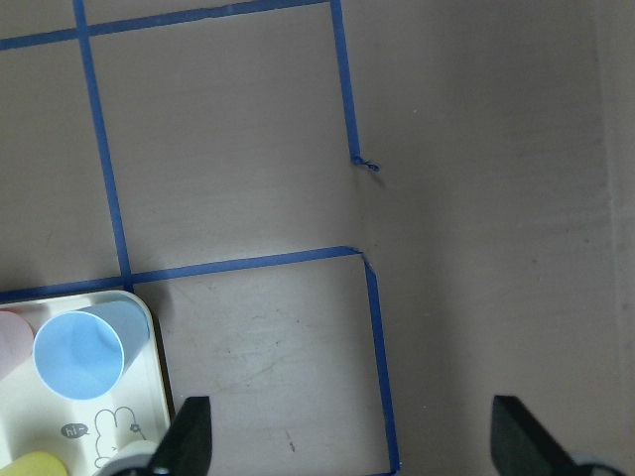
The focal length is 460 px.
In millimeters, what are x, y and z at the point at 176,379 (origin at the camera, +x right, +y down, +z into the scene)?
(-146, 141, 467)

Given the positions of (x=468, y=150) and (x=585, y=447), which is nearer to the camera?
(x=468, y=150)

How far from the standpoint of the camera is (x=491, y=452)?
0.147 metres

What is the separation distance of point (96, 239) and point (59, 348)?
0.353 feet

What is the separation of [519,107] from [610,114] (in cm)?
8.7

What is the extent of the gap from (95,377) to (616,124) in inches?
21.21

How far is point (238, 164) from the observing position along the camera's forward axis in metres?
0.443

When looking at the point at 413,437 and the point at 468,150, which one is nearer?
the point at 468,150

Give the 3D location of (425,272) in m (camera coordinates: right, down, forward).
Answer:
(0.103, 0.032, 0.452)

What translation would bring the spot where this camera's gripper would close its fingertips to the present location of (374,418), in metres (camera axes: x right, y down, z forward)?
(0.043, 0.124, 0.307)

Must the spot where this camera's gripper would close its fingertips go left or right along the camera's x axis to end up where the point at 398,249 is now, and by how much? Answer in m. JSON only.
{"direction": "right", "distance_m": 0.064}

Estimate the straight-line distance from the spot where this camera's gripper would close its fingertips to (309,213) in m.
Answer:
0.300

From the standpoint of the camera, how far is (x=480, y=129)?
438 millimetres

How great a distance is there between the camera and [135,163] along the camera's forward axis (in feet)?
1.457

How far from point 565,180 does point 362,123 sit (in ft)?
0.663

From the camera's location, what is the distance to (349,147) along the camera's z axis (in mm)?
440

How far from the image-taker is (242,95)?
437mm

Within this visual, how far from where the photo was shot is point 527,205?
1.457ft

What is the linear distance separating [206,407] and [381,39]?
38.7cm

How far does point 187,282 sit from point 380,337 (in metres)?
0.200

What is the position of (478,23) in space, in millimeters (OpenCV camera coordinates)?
(148, -202, 429)

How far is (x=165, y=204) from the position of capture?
448 mm

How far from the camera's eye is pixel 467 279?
0.452 metres

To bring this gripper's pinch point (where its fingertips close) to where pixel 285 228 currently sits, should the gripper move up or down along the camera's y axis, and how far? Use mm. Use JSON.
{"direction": "up", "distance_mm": 69}
